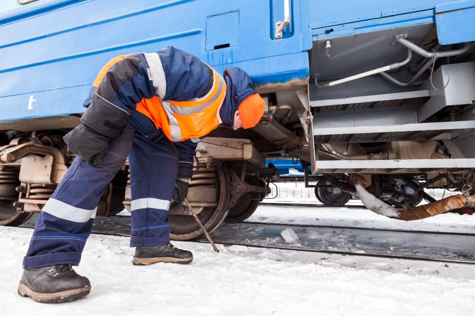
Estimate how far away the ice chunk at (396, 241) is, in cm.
298.0
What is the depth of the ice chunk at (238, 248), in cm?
231.2
